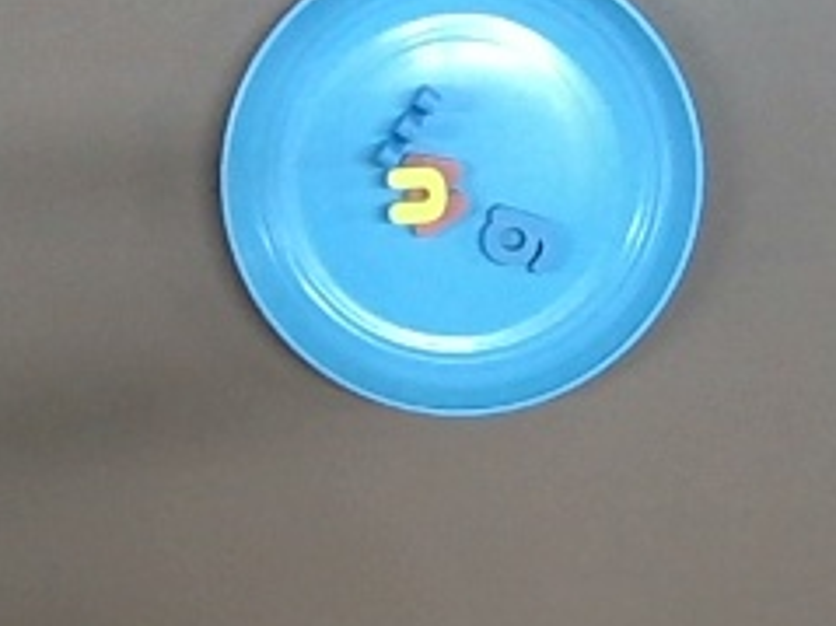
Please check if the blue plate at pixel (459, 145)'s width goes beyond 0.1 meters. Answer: yes
